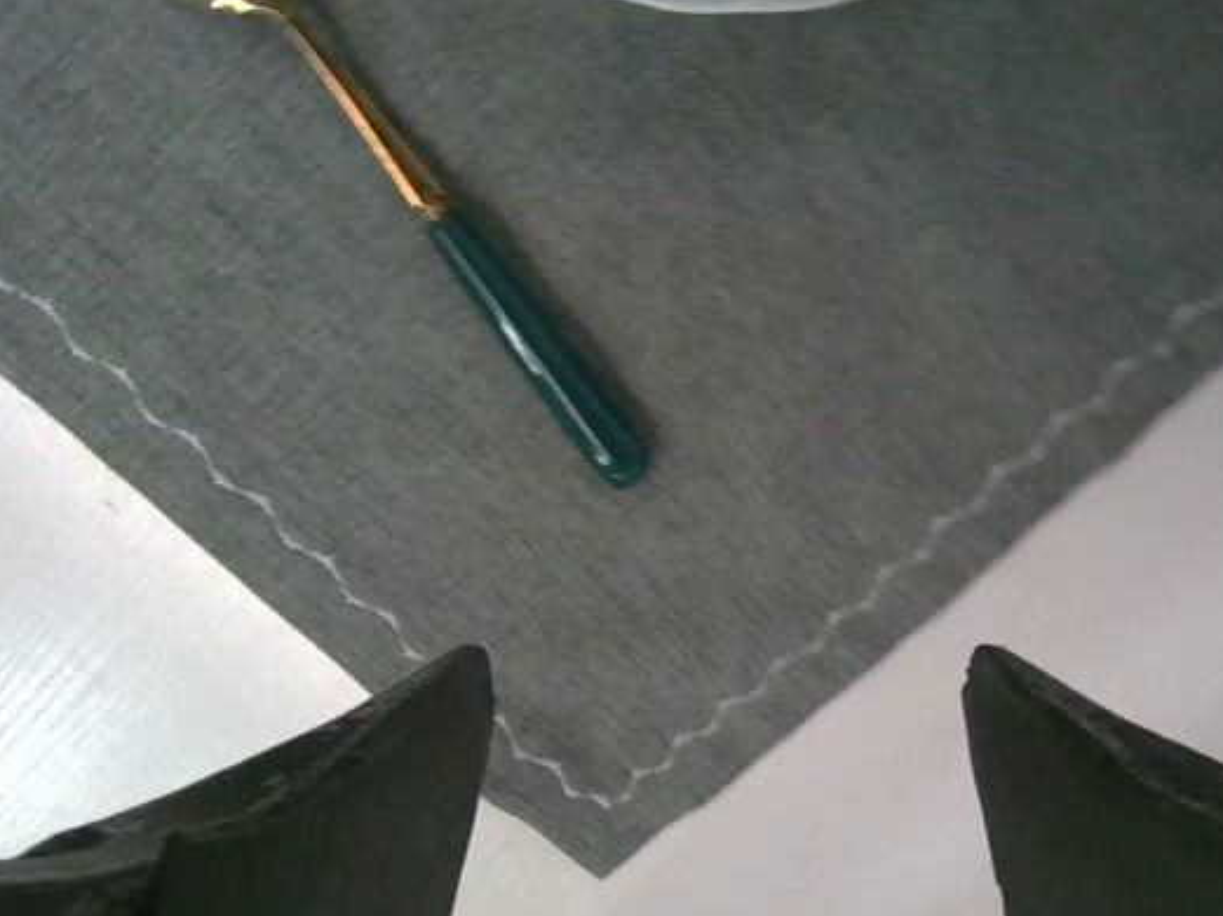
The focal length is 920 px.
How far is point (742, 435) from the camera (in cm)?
26.0
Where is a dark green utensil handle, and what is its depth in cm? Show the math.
Pixel: (597, 423)
Endpoints: (448, 213), (636, 480)
Span in the image = sqrt((636 - 448)^2 + (480 - 213)^2) = 327 px
Real span: about 8.3 cm
Distance = focal length * real span / span in the image = 920 * 8.3 / 327 = 23.4 cm
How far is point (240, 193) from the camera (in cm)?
22.2
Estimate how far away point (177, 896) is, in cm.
6.4
